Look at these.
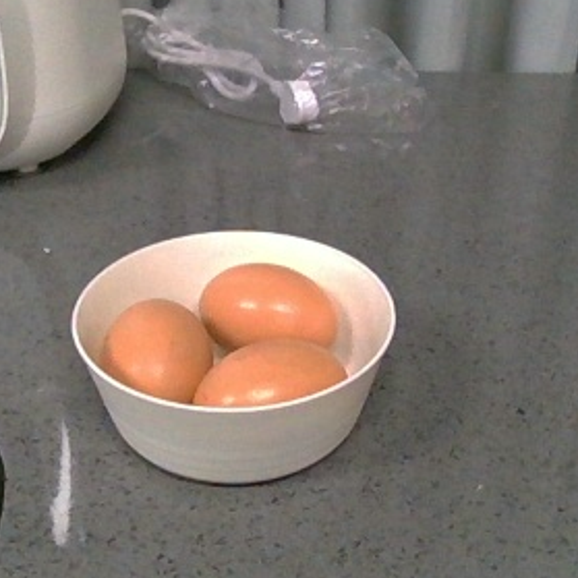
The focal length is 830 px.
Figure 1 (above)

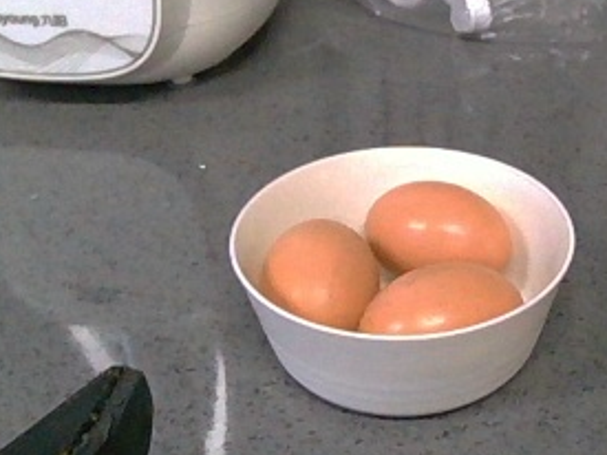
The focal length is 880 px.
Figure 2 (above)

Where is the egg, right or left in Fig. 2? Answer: right
